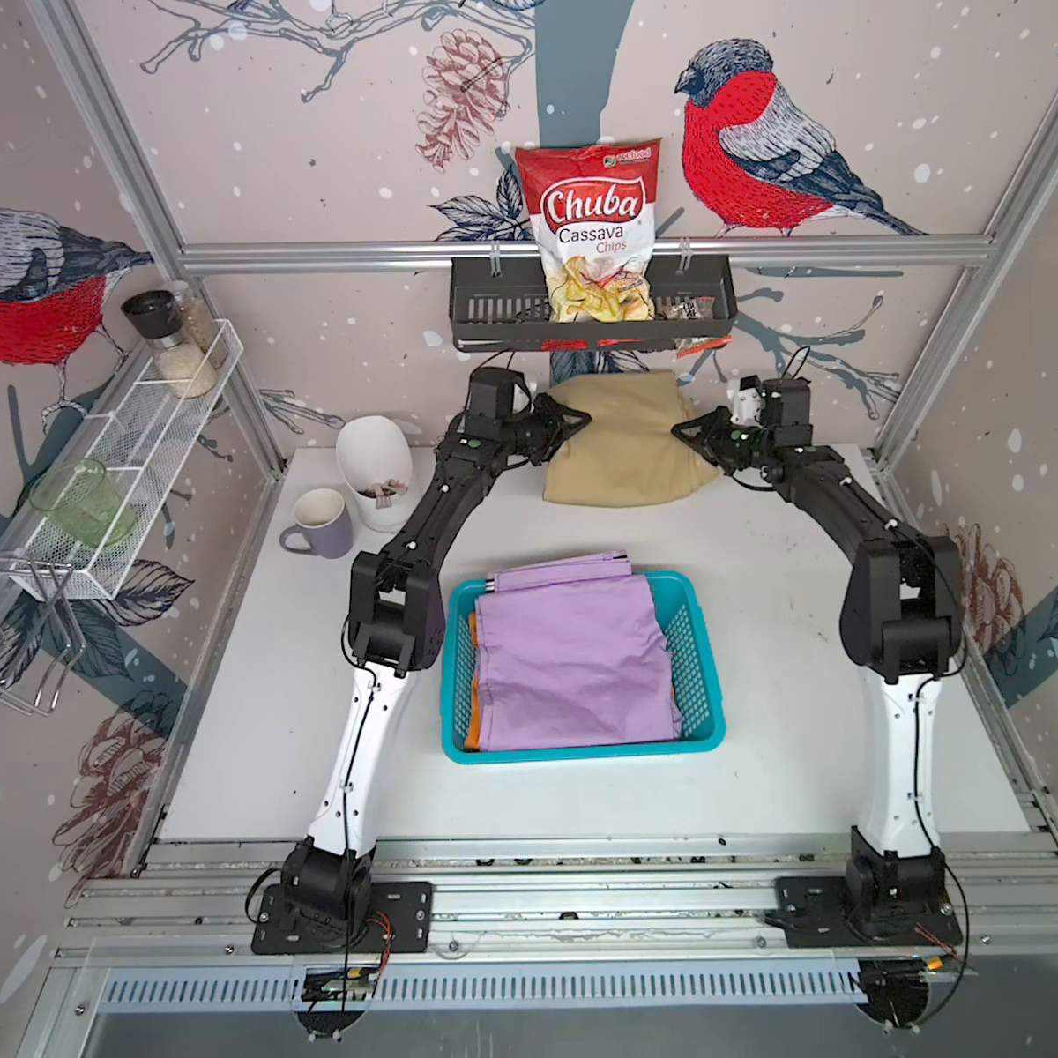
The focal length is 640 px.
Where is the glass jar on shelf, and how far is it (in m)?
(189, 368), 0.842 m
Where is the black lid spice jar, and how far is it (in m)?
(159, 316), 0.798 m
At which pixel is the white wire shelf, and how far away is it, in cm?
(85, 534), 68.3 cm
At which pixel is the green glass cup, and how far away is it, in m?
(82, 493), 0.700 m
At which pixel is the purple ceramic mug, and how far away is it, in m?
(321, 515), 1.068 m
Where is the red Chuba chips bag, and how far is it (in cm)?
(592, 204), 81.5 cm
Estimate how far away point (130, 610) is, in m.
0.875
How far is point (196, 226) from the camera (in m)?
0.930
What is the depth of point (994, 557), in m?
0.988
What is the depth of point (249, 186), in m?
0.901
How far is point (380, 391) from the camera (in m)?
1.181
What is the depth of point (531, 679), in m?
0.873
